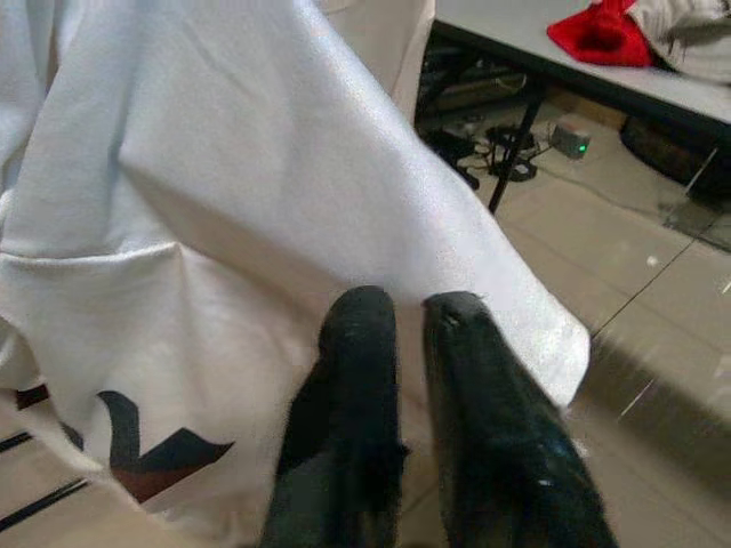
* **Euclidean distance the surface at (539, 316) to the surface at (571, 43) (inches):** 24
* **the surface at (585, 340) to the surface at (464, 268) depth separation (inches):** 1
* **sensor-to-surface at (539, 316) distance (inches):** 5
